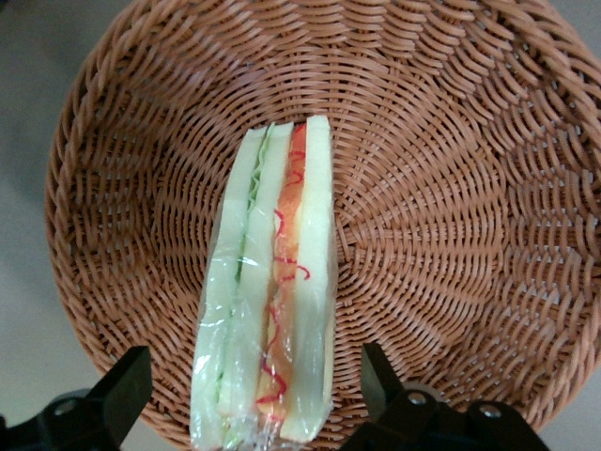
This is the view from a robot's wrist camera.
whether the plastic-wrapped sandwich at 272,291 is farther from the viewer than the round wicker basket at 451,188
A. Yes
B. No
B
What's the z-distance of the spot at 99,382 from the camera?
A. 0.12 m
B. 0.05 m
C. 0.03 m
A
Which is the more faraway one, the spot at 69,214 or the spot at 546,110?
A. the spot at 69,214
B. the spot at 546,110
A
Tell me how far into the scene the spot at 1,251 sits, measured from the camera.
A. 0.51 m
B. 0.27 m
B
